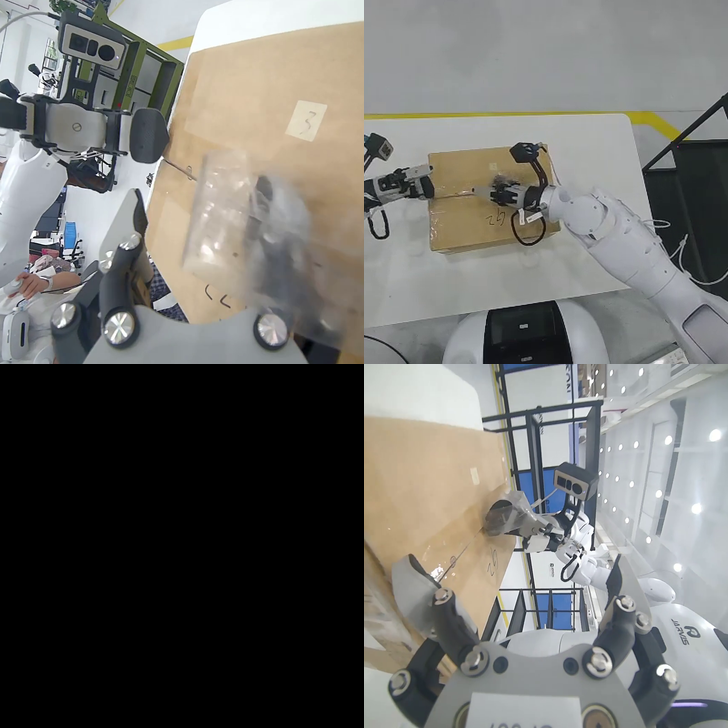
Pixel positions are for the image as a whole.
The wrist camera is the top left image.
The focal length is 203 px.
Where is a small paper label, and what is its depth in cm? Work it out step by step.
Location: (307, 121)
Opposite edges: (298, 138), (312, 101)
Apparent span = sqrt((312 - 298)^2 + (138 - 101)^2) = 40 px
Physical span: about 2.1 cm
Distance from the camera = focal length * physical span / apparent span = 203 * 2.1 / 40 = 10.7 cm
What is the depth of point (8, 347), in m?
0.608
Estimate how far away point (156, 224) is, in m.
0.246
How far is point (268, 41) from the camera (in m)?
0.133
